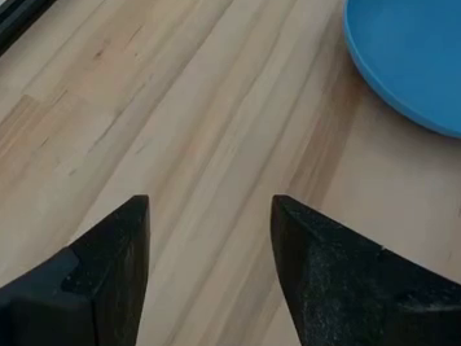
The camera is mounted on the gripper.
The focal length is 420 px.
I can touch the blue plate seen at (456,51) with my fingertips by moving 24 centimeters to the right, 1 centimeter up and 29 centimeters forward.
